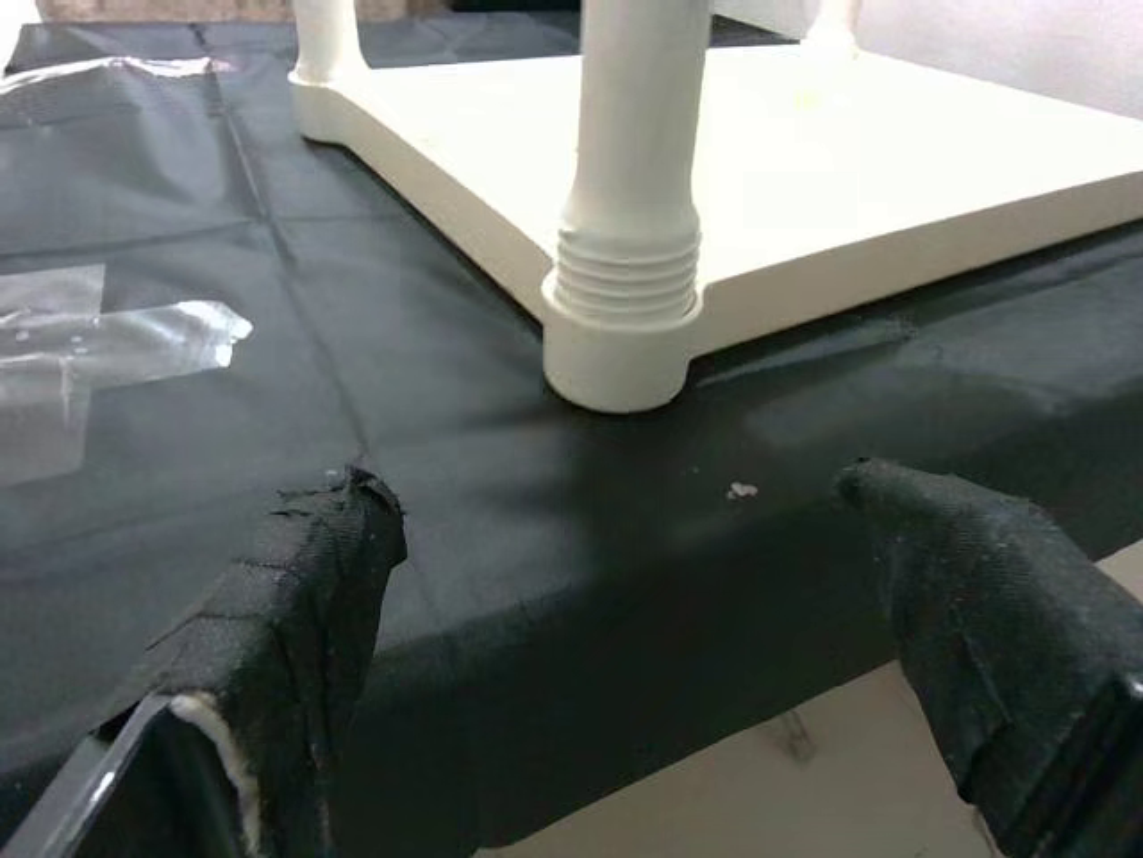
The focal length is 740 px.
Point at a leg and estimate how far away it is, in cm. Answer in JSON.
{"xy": [620, 295], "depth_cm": 24.1}
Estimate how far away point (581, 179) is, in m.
0.229
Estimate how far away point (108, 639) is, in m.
0.178
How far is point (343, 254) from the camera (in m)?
0.349
